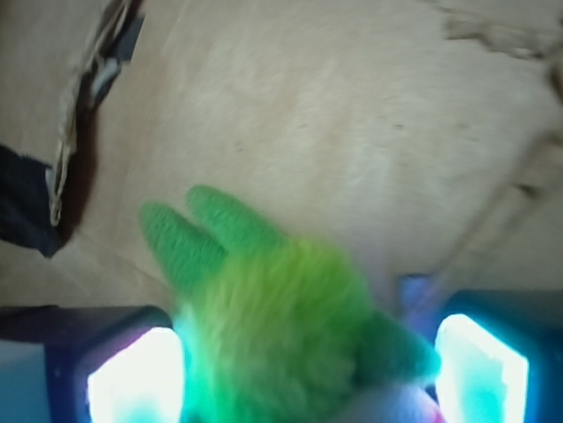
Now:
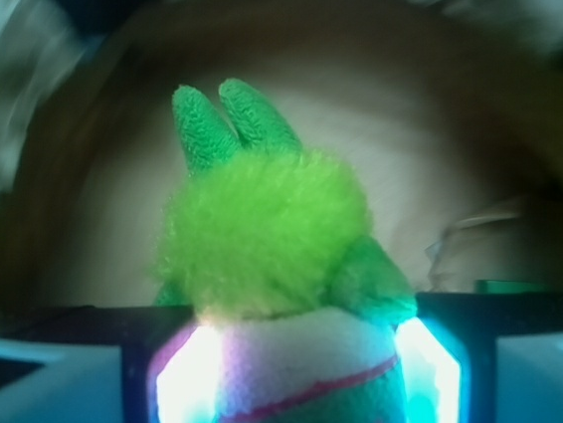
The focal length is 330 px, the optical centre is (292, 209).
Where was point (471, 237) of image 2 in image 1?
out of view
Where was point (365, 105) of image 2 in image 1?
out of view
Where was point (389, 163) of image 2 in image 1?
out of view
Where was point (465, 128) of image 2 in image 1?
out of view
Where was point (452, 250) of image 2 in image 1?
out of view
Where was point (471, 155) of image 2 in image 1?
out of view
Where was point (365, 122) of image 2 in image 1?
out of view
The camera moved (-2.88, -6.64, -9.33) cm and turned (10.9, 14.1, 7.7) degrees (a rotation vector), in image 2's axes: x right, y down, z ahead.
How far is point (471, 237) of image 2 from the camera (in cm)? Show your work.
Same point in image 1: out of view, so can't triangulate
Depth by eye ~ 18.2 cm
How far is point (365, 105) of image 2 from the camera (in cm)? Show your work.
Same point in image 1: out of view, so can't triangulate
Depth by eye ~ 19.5 cm
